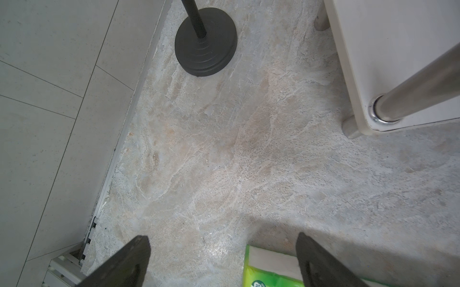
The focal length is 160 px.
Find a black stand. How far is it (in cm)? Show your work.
Position in the image: (206, 37)
Edges: (176, 35), (236, 45)
Apparent size = √((236 − 176)² + (45 − 35)²) = 61 px
True size ≈ 11.0 cm
Distance = focal length × true size ÷ apparent size = 160 × 11.0 ÷ 61 = 28.9 cm
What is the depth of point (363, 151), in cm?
21.2
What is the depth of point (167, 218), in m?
0.26
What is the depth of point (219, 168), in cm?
25.3
